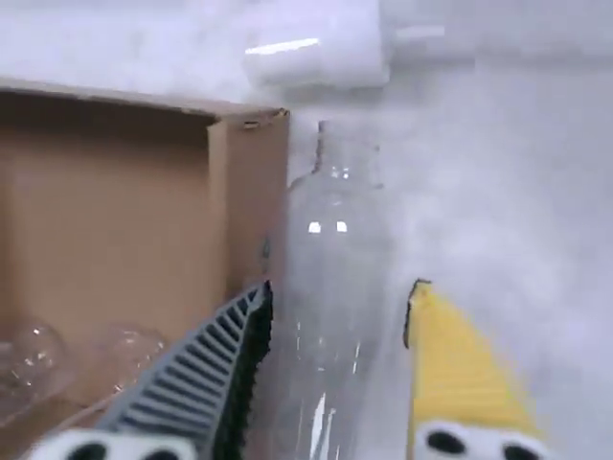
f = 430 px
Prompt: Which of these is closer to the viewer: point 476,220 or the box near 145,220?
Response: point 476,220

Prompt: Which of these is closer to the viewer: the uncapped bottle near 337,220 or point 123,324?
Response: uncapped bottle near 337,220

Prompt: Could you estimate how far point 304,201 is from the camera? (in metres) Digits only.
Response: 0.168

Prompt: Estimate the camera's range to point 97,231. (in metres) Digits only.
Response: 0.197

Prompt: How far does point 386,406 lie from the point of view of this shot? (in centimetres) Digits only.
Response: 18.6

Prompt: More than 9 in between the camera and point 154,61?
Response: No.

